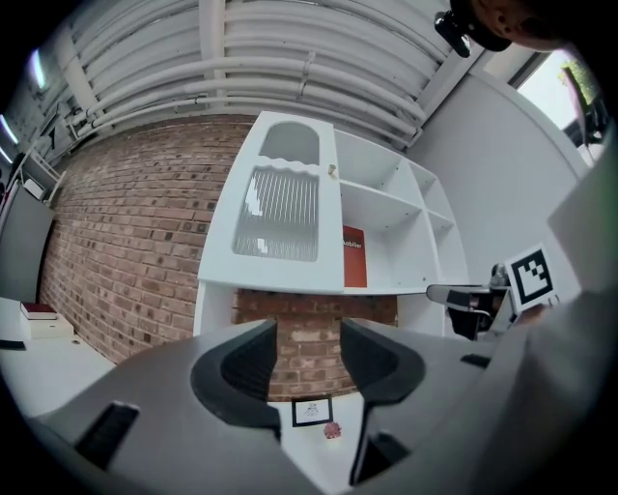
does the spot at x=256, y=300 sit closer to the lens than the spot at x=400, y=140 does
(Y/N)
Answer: Y
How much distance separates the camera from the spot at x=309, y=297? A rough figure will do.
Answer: 24in
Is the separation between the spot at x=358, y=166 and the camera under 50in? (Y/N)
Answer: Y
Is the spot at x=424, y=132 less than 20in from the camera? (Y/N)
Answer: N
